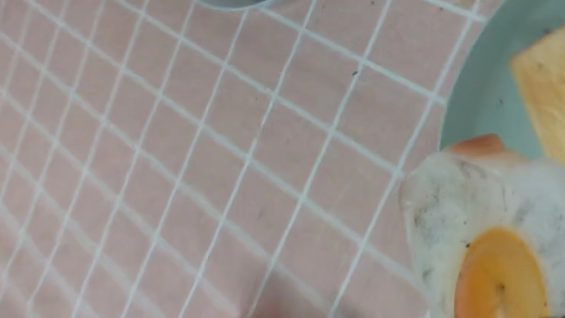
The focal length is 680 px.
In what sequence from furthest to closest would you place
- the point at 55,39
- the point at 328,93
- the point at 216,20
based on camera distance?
the point at 55,39 > the point at 216,20 > the point at 328,93

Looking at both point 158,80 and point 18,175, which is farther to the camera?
point 18,175

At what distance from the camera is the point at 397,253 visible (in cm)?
33.0

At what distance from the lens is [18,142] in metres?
0.602

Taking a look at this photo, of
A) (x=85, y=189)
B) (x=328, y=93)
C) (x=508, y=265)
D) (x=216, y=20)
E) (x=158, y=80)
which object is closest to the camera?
(x=508, y=265)

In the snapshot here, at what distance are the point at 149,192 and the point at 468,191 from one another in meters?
0.346

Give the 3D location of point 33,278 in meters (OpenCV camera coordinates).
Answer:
(-0.199, 0.096, 0.558)

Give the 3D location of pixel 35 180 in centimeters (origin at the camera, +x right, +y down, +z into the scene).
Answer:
(-20.1, 1.9, 57.4)

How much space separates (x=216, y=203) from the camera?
0.427 meters

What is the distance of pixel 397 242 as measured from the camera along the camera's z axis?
1.087 ft

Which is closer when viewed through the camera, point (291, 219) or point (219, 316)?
point (291, 219)

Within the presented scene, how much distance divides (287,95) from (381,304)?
13.5 centimetres

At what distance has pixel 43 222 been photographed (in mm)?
559

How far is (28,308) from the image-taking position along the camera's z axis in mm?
556

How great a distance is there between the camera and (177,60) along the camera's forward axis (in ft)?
1.550

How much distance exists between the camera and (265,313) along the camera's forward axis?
0.384m

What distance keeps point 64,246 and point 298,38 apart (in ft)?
0.854

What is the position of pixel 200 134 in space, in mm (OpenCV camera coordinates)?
(-53, -15, 447)

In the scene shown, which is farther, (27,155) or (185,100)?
(27,155)

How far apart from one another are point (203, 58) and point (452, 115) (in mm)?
206

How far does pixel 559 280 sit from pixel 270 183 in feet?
0.916

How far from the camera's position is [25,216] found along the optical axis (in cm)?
57.8

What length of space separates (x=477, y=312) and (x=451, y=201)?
26mm
